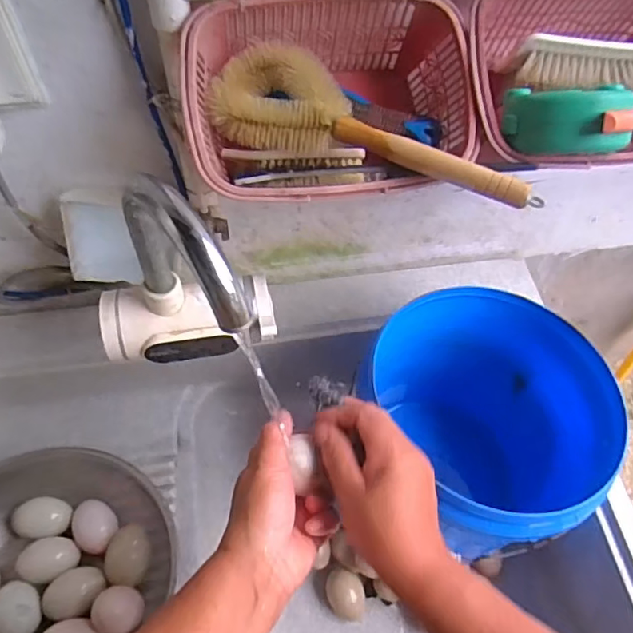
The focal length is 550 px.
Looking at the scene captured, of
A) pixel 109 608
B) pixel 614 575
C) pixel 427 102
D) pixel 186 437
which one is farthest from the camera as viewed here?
pixel 186 437

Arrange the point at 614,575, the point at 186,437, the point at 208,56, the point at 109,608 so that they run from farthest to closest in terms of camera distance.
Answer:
the point at 186,437
the point at 614,575
the point at 109,608
the point at 208,56

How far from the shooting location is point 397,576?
1.172 feet

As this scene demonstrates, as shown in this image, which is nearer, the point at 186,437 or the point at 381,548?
the point at 381,548

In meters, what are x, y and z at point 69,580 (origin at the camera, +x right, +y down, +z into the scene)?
(-0.252, 0.269, 0.565)

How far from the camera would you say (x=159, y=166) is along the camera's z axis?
0.52m

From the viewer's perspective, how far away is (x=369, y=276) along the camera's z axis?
0.75 meters

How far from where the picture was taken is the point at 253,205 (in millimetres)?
602

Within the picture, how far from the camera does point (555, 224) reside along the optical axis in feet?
2.41

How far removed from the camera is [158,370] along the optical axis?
2.368 feet

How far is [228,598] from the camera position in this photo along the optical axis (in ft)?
1.11

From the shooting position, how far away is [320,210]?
63.6 cm

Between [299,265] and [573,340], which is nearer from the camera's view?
[573,340]

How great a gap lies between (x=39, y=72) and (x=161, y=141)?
106 mm

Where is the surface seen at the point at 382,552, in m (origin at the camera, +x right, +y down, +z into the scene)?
(0.043, 0.155, 0.364)

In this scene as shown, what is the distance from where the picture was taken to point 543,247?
771 mm

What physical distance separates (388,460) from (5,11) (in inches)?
16.65

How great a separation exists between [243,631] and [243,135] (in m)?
0.34

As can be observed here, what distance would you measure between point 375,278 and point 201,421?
0.30 meters

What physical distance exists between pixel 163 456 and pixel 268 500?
0.35 m

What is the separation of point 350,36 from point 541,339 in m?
0.39

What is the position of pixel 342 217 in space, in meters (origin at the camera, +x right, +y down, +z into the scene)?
(0.031, -0.116, 0.653)
